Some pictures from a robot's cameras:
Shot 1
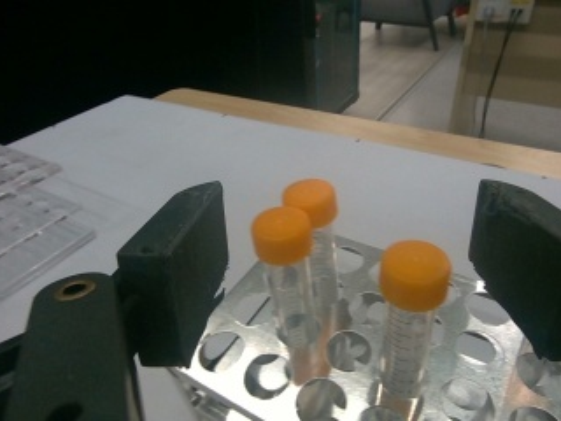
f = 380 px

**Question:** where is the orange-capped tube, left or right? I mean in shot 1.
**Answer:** right

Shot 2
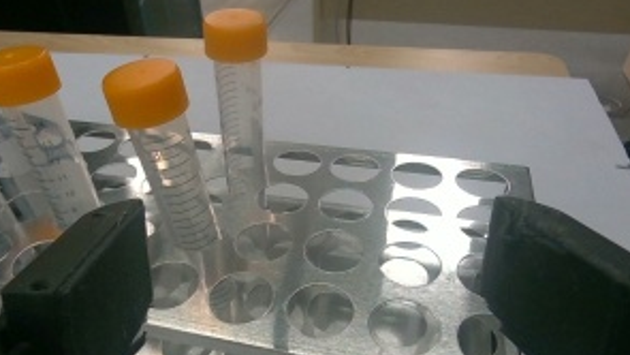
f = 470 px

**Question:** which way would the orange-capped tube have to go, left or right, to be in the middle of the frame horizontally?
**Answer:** right

